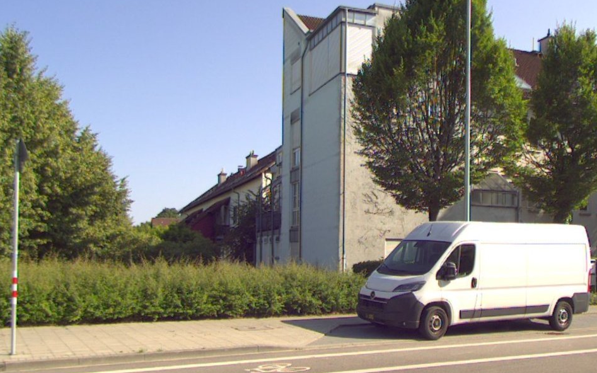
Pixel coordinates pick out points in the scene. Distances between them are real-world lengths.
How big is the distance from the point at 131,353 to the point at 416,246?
764 centimetres

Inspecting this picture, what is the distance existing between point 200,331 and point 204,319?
6.79 ft

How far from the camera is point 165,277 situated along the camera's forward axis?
47.9 ft

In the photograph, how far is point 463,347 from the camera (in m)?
10.6

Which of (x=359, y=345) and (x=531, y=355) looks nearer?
(x=531, y=355)

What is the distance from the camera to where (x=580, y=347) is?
34.0 ft

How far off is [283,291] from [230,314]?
4.79ft

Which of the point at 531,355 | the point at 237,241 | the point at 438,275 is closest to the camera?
the point at 531,355

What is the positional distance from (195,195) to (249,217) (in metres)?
37.8

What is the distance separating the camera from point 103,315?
13574mm

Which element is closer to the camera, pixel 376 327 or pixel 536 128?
pixel 376 327

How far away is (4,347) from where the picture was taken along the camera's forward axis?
32.5ft

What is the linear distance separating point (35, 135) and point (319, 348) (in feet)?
59.8

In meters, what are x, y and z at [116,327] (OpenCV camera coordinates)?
(-3.60, 2.71, 12.28)

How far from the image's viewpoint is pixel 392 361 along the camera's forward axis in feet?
29.3

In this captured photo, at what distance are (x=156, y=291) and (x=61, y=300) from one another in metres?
2.00

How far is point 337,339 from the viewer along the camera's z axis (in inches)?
457

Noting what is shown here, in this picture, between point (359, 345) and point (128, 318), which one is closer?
point (359, 345)

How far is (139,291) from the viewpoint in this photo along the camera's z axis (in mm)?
14086

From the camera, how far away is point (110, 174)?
2039 inches

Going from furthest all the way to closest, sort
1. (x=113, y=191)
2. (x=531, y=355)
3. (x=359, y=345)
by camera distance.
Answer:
(x=113, y=191) > (x=359, y=345) > (x=531, y=355)

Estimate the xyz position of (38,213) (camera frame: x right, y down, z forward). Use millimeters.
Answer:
(-10349, 1107, 25210)

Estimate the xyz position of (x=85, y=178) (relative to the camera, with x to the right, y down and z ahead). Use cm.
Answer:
(-908, -27, 2706)
